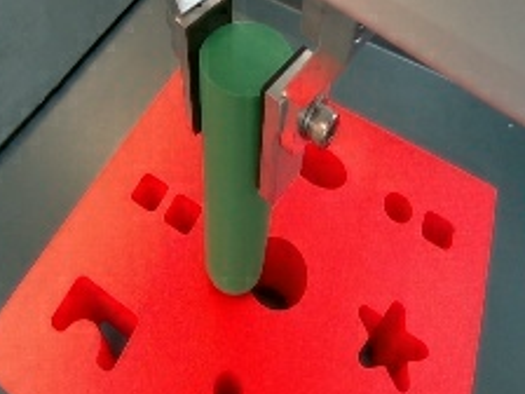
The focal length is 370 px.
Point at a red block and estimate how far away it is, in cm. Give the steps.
Position in the image: (350, 364)
Edges: (25, 279), (478, 340)
Size in pixels = sqrt((478 - 25)^2 + (340 - 279)^2) = 457 px
Physical size: about 24.6 cm
Distance = focal length * physical size / size in pixels = 370 * 24.6 / 457 = 19.9 cm
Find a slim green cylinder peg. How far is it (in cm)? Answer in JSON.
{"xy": [237, 62], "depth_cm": 12.1}
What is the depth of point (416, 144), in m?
0.319
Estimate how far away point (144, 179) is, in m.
0.234
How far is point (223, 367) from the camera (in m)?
0.184
